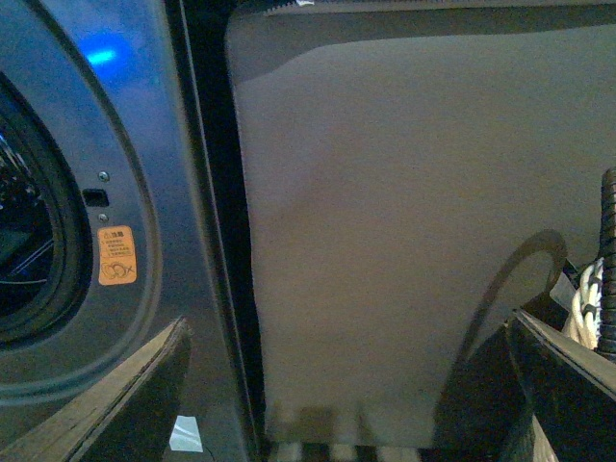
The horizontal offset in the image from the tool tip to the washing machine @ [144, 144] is 13.1cm left.
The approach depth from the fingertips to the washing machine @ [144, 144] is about 20.6cm.
